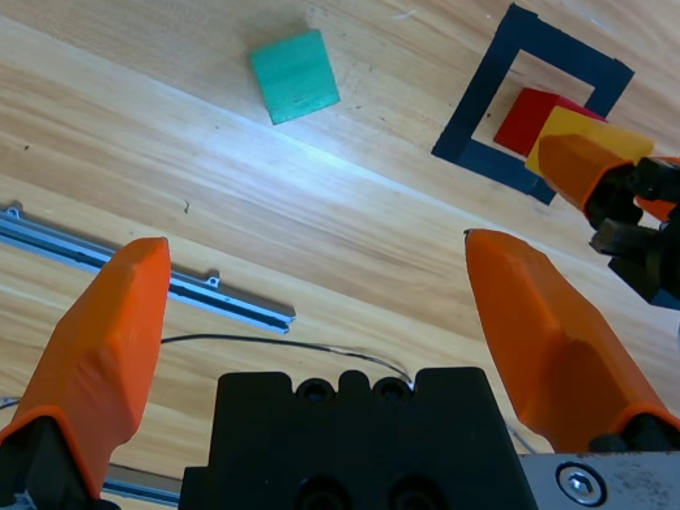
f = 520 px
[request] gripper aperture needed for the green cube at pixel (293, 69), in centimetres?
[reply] 3.9 centimetres
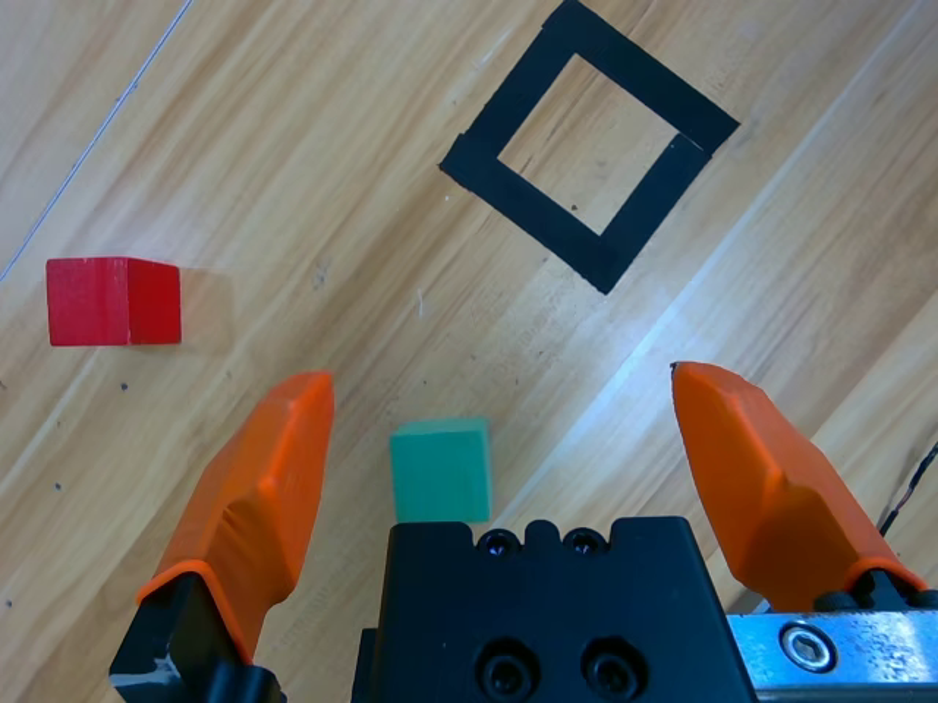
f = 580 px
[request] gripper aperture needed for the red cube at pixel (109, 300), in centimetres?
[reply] 3.9 centimetres
